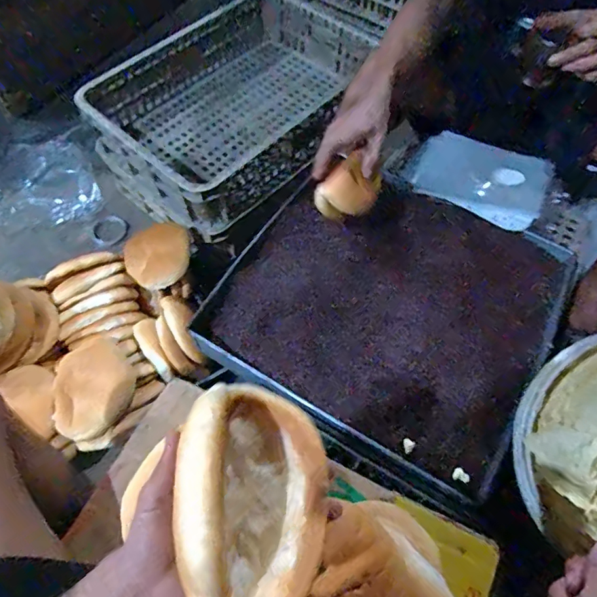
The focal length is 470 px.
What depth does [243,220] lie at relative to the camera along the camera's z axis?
1094 millimetres

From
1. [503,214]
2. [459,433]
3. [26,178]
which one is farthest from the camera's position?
[26,178]

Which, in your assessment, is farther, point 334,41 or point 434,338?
point 334,41

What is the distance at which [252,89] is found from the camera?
1314mm

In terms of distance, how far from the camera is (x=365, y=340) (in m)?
0.70

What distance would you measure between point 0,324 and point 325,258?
621 mm

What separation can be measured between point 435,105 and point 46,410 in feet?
3.08

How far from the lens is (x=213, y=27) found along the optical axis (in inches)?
49.94

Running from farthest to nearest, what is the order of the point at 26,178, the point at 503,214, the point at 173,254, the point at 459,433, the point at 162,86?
the point at 26,178 > the point at 162,86 > the point at 173,254 > the point at 503,214 > the point at 459,433

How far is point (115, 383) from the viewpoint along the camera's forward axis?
33.25 inches

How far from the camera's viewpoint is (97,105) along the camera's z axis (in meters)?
1.16

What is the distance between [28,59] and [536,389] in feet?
4.13

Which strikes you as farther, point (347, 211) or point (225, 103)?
point (225, 103)

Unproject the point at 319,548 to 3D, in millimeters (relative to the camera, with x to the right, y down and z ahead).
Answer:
(13, 160, 299)

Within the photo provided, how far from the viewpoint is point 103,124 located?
1.21 m

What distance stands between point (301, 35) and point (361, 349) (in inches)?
41.50

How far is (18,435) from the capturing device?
84.4 cm

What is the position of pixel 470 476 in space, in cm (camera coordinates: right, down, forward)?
(23.0, 23.8, 62.5)

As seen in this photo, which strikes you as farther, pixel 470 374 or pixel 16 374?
pixel 16 374

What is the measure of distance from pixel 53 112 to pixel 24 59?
171 mm

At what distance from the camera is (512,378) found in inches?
26.39

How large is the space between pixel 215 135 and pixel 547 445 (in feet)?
3.49

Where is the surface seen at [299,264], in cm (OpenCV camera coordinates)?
(0.2, -5.5, 75.1)
